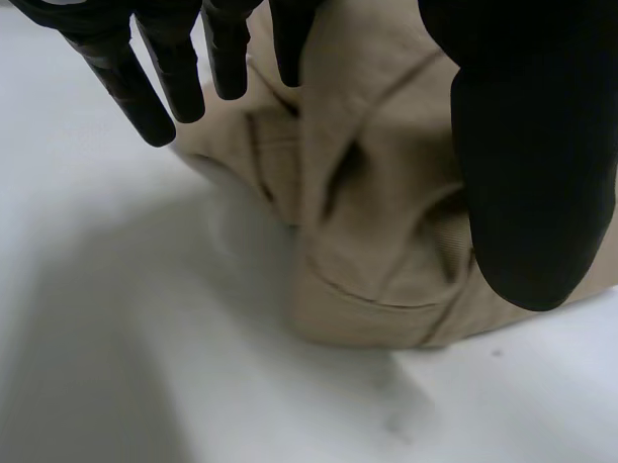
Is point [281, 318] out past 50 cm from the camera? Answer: nope
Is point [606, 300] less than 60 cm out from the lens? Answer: yep
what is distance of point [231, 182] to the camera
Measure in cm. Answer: 36.0 cm
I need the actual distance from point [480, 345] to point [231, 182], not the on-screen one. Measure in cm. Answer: 24.7 cm
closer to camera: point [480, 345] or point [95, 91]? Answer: point [480, 345]
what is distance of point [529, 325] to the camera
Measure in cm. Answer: 31.2 cm
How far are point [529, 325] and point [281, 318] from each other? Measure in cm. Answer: 19.6 cm
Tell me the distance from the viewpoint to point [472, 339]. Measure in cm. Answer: 29.9 cm
